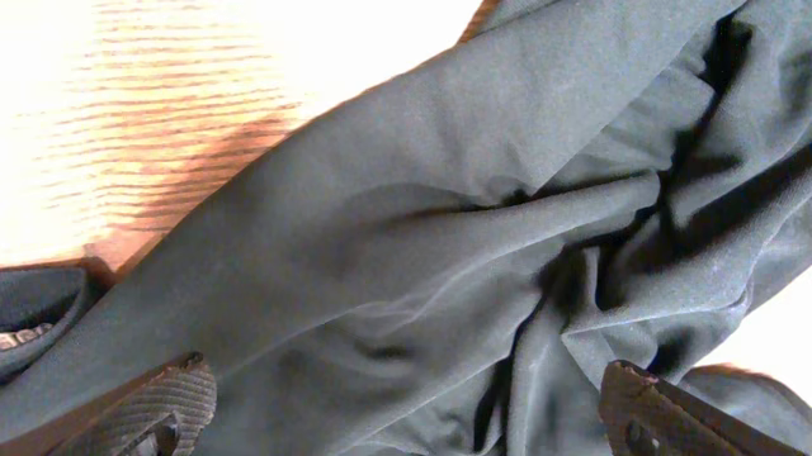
> Along the gripper's forward direction, how far do the fingertips have left to the black garment at (528, 221), in meters? Just the number.
0.094
> With a tolerance of 0.023 m, is the gripper pointed at the black garment at (528, 221)? Yes or no?
no
